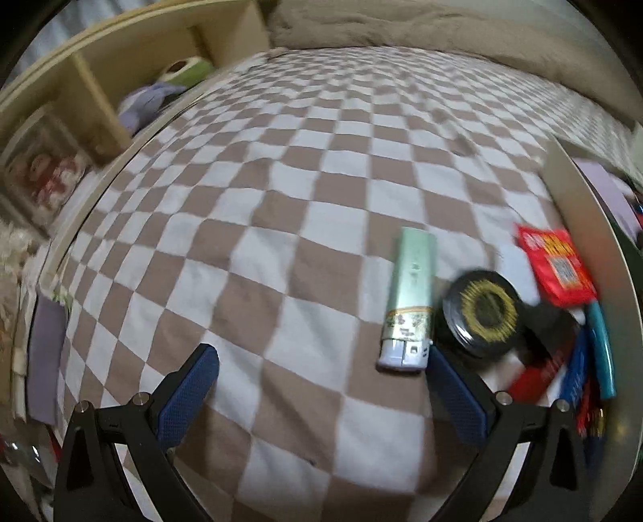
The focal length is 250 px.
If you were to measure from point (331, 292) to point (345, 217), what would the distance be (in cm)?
5.5

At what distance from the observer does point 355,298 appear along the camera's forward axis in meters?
0.126

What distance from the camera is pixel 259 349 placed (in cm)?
11.7

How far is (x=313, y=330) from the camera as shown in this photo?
0.120 m

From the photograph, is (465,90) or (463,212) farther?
(465,90)

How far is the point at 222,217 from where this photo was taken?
0.172 metres

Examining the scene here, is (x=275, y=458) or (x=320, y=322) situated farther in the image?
(x=320, y=322)

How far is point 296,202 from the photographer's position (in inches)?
6.71

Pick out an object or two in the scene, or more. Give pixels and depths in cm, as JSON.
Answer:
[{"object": "checkered bedspread", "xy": [306, 225], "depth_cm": 15.7}]

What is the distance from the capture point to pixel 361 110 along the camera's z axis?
0.848ft

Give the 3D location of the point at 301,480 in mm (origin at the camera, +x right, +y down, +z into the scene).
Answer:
(-8, 89, 80)

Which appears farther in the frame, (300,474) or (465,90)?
(465,90)

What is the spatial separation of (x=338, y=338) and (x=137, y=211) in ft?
0.797

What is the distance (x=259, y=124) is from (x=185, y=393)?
0.297 meters

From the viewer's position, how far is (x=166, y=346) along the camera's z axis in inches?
4.85

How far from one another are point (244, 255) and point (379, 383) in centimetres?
10.7

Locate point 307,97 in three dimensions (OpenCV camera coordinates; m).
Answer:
(-0.018, -0.265, 0.299)

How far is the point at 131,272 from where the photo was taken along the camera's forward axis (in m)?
0.160
